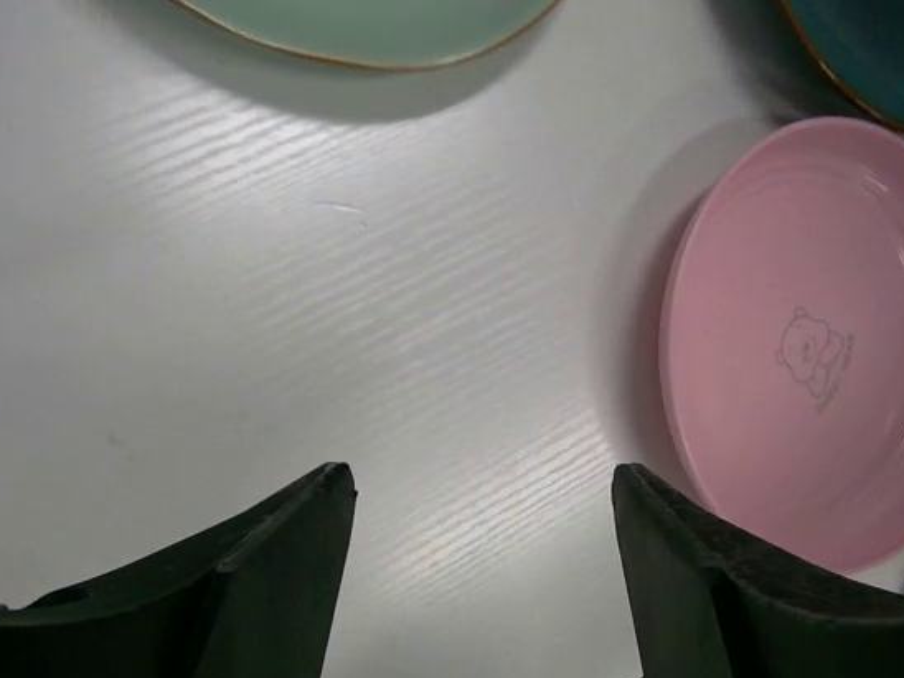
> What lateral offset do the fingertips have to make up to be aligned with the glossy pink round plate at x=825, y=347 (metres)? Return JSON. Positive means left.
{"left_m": -0.161}
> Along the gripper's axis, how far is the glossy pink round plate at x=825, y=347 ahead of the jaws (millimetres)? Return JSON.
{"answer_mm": 135}
